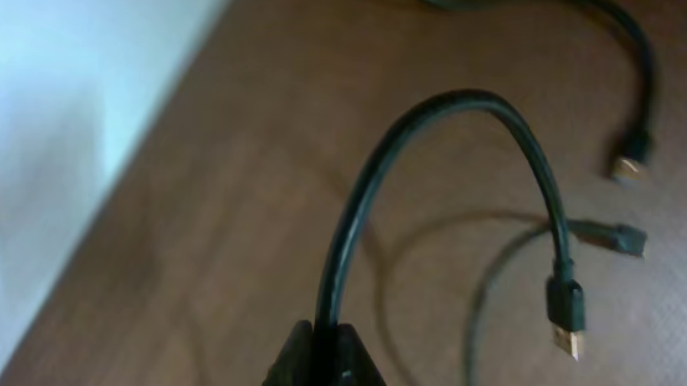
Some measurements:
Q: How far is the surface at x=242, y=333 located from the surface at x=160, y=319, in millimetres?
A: 67 millimetres
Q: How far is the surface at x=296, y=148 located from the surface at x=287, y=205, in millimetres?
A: 42 millimetres
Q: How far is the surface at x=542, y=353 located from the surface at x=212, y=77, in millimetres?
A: 299 millimetres
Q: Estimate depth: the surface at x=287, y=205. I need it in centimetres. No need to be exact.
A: 29 centimetres
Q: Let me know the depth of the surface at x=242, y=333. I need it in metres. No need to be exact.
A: 0.29 metres
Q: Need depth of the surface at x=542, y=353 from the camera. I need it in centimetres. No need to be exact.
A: 25 centimetres
